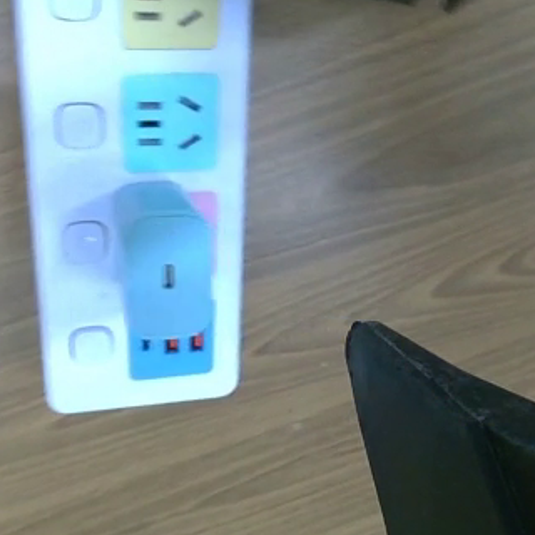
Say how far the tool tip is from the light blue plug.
Distance from the claw tips to the light blue plug is estimated at 0.055 m.
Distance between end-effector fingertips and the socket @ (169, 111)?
The socket @ (169, 111) is located 0.105 m from the end effector's fingertips.
